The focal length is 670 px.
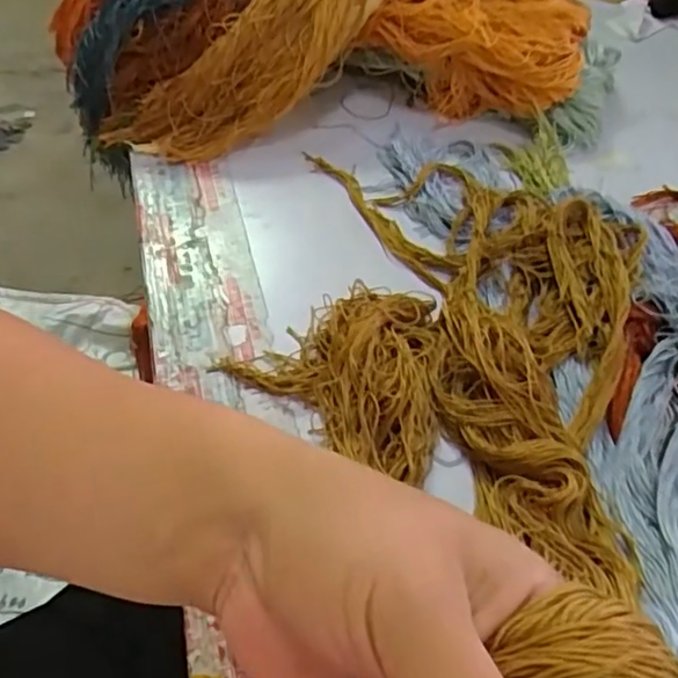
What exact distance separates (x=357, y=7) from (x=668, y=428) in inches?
16.80

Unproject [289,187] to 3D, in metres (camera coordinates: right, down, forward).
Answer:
(-0.044, -0.134, 0.582)

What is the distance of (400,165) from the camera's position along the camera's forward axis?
57.3 centimetres

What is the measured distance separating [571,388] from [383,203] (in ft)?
0.721

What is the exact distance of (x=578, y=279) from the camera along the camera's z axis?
1.523 feet

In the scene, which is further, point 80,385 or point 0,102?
point 0,102

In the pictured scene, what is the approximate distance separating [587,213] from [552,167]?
0.350 feet

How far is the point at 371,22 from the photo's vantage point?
597 mm

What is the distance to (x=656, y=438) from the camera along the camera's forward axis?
397 mm

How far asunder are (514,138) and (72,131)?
1.268 m

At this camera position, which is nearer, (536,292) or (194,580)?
(194,580)

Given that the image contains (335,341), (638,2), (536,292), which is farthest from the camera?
(638,2)

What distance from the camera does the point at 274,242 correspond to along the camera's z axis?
2.025 feet

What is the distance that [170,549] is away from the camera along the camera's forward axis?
0.205 meters

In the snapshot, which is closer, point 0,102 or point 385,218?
point 385,218

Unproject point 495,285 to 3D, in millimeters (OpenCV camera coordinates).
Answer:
(114, -39, 490)

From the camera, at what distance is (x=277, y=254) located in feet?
2.051

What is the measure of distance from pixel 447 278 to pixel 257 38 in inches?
10.40

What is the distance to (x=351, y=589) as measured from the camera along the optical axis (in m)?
0.162

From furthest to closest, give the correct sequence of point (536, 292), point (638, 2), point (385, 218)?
point (638, 2)
point (385, 218)
point (536, 292)

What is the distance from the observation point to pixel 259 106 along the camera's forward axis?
1.877 ft

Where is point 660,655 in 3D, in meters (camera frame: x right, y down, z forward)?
(0.075, 0.074, 0.162)

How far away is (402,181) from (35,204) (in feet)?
3.784
